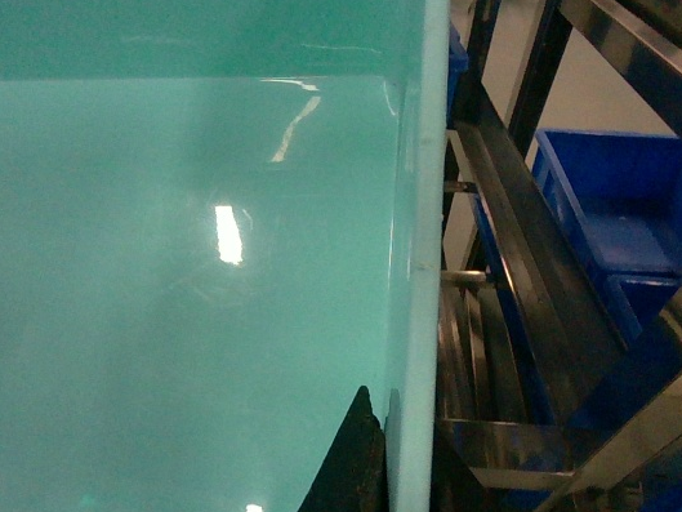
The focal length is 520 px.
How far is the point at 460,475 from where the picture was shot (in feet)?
0.240

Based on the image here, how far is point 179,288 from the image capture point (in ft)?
0.580

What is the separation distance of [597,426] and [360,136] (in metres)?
0.294

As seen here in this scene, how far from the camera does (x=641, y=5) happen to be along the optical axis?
0.673 m

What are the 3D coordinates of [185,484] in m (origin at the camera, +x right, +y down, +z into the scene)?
(-0.049, 0.072, 0.159)

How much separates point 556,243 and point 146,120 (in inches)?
18.76

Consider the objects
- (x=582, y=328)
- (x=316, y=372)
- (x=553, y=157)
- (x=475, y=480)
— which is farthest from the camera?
(x=553, y=157)

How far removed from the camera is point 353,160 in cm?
18.2

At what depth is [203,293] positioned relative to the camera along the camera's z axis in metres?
0.175

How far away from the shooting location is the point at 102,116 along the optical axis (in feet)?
0.653

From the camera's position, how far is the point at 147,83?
0.656 feet

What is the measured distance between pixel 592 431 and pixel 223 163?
0.326m

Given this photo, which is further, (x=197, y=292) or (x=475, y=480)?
(x=197, y=292)

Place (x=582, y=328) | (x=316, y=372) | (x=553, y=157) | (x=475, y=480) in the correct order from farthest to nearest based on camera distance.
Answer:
(x=553, y=157), (x=582, y=328), (x=316, y=372), (x=475, y=480)

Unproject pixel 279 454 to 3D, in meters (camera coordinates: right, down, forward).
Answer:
(-0.019, 0.061, 0.157)

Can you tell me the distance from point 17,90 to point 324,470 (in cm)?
20.6

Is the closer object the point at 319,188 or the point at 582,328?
the point at 319,188

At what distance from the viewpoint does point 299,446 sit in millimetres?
157

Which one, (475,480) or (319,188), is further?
(319,188)

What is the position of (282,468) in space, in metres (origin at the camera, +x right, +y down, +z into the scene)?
(-0.018, 0.065, 0.156)

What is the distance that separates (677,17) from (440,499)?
68.8 centimetres

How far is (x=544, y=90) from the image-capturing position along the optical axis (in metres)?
0.920

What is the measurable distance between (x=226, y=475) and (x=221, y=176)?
0.330 ft
